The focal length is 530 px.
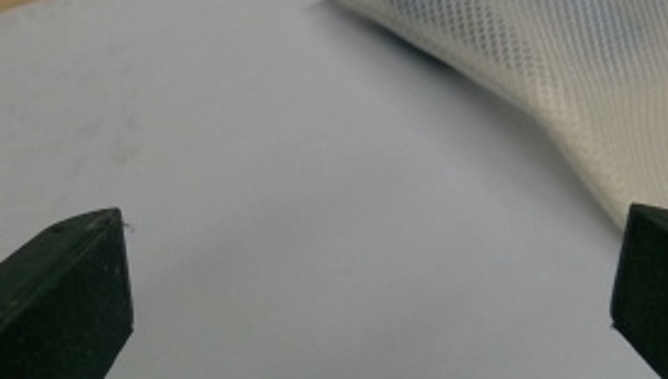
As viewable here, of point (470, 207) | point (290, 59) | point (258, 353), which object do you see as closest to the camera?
point (258, 353)

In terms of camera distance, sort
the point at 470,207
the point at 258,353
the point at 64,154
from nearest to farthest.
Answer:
the point at 258,353, the point at 470,207, the point at 64,154

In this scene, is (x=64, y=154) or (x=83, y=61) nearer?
(x=64, y=154)

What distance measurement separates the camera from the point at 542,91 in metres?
0.20

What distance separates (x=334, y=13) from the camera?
29.9cm

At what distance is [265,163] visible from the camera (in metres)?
0.23

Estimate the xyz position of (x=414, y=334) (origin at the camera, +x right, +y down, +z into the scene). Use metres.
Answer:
(0.026, 0.047, 0.171)

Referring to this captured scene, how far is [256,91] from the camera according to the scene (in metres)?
0.26

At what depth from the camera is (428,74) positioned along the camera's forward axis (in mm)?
258

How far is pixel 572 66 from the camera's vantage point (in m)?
0.21

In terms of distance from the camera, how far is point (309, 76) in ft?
0.86

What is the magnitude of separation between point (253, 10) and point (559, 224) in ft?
0.68

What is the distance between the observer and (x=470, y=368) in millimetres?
163

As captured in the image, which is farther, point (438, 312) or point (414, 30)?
point (414, 30)

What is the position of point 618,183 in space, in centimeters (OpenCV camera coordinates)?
(10.0, -0.2, 18.8)

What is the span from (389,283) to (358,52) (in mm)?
137

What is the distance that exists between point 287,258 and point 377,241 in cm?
3.4

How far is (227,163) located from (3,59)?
6.59 inches

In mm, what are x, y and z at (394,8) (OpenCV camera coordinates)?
(29, -86, 254)

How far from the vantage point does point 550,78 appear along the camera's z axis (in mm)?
201

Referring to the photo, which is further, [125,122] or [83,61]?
[83,61]

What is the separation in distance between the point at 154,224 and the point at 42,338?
0.14 m

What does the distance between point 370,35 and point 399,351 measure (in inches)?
6.93
